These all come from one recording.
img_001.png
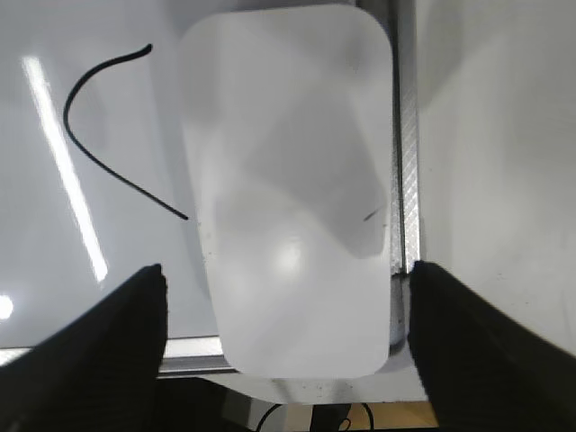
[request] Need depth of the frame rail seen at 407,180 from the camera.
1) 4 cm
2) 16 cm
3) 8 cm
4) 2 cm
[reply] 2) 16 cm
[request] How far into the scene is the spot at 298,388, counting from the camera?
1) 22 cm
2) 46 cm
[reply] 1) 22 cm
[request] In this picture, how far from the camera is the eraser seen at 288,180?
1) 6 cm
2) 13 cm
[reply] 2) 13 cm
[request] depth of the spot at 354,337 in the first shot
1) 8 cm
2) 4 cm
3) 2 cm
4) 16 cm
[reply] 4) 16 cm
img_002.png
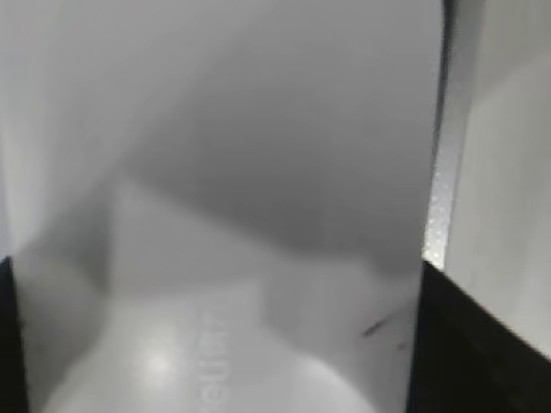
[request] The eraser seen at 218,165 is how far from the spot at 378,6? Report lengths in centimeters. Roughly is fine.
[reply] 3 cm
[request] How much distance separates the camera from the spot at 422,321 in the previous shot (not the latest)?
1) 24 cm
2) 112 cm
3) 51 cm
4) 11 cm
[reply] 4) 11 cm
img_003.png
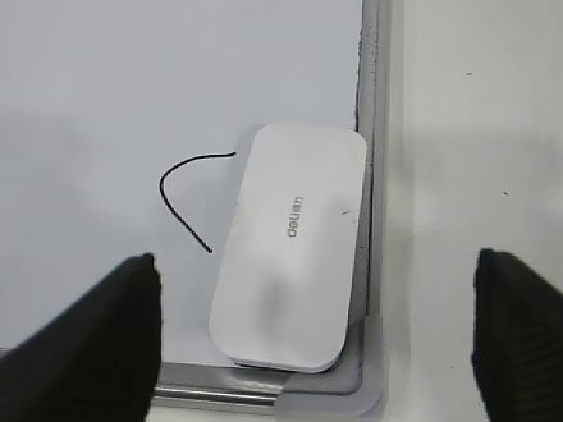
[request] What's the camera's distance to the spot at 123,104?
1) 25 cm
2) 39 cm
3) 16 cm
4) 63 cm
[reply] 2) 39 cm
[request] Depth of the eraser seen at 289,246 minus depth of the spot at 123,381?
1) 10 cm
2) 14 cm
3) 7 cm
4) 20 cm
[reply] 4) 20 cm
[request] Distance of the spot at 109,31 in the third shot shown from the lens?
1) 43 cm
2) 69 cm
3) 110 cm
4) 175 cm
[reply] 1) 43 cm
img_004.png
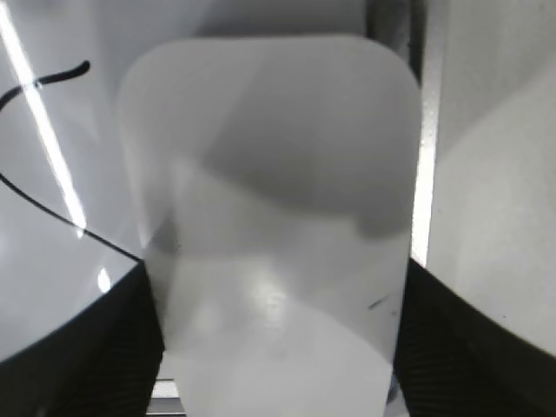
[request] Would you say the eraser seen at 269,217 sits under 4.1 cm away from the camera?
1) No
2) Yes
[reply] 1) No
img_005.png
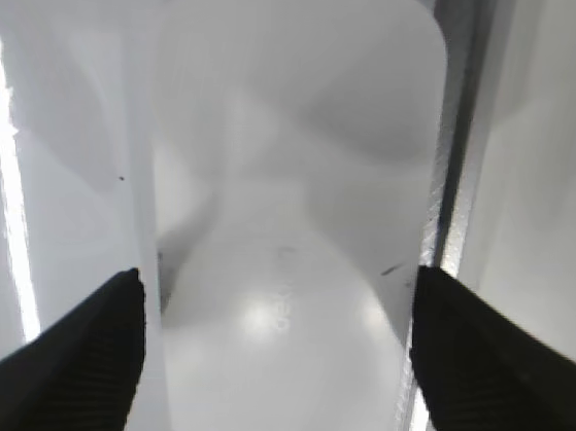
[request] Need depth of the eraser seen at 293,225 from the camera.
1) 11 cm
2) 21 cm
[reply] 1) 11 cm
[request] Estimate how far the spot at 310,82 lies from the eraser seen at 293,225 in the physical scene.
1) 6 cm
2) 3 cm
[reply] 2) 3 cm
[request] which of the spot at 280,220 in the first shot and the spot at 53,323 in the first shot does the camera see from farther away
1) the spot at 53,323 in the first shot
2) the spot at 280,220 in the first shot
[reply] 1) the spot at 53,323 in the first shot
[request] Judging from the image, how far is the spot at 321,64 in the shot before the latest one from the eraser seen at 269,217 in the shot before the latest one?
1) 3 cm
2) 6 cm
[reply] 1) 3 cm
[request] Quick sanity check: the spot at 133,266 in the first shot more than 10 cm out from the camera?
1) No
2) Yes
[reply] 2) Yes
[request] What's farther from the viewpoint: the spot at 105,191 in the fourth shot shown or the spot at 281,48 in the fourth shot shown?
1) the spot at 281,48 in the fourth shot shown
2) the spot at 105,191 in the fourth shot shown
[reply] 2) the spot at 105,191 in the fourth shot shown
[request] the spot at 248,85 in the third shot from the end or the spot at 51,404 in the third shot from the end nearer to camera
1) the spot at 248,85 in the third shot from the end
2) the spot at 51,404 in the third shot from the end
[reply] 2) the spot at 51,404 in the third shot from the end
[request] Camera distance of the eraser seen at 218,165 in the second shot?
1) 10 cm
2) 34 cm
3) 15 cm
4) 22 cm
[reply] 1) 10 cm
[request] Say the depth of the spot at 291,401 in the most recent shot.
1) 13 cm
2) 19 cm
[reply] 1) 13 cm
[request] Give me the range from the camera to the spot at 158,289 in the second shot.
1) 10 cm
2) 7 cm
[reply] 1) 10 cm
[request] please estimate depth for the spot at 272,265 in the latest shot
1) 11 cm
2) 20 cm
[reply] 1) 11 cm
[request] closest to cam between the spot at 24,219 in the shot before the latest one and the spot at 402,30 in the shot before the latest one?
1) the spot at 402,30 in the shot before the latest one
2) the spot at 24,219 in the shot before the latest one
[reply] 1) the spot at 402,30 in the shot before the latest one
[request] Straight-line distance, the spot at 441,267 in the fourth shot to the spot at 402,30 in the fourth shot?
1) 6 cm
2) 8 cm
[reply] 2) 8 cm
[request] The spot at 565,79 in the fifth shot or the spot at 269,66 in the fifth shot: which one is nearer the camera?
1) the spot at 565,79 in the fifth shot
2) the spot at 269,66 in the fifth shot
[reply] 2) the spot at 269,66 in the fifth shot
